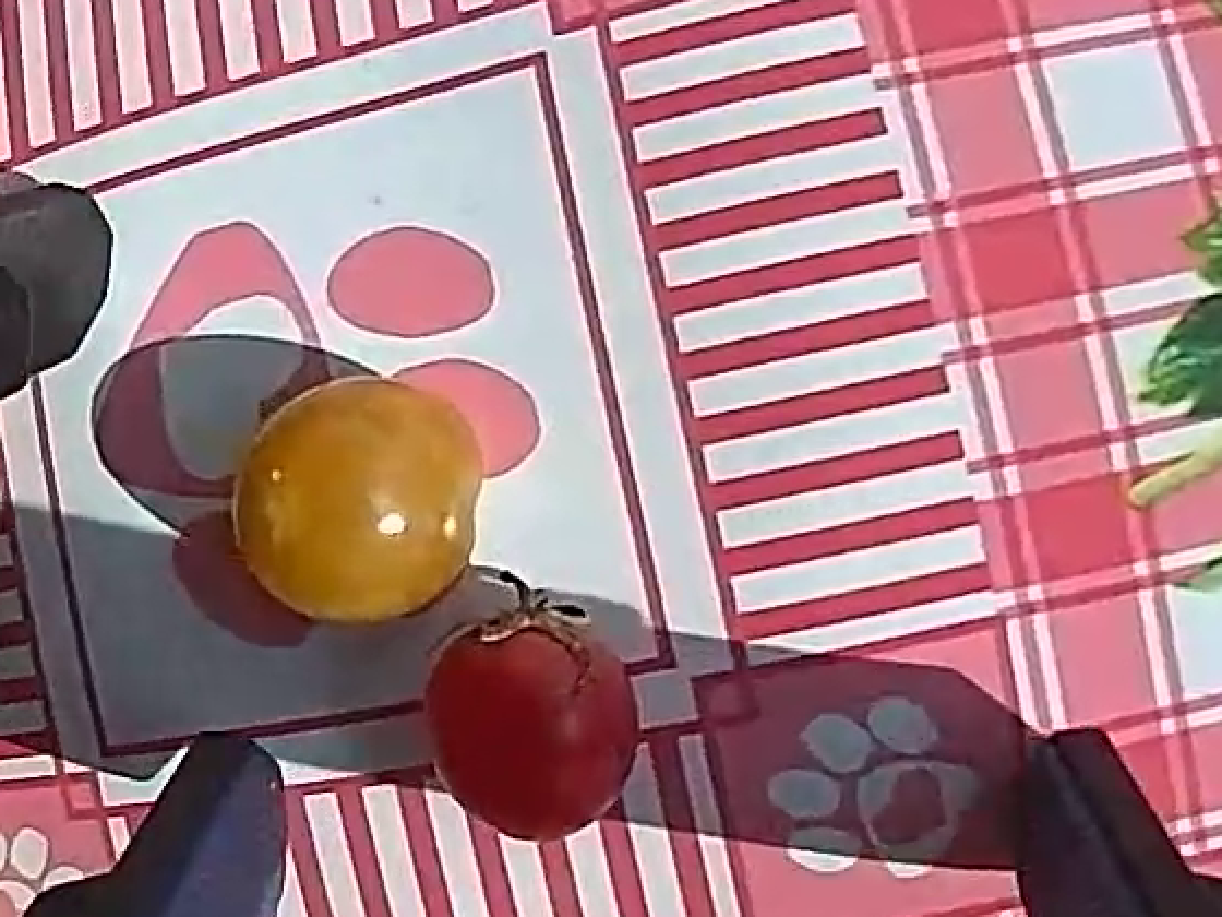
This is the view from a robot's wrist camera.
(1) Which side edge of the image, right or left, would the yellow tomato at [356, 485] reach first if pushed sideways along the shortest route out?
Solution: left
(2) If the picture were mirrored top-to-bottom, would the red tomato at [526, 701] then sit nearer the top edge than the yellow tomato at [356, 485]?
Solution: yes
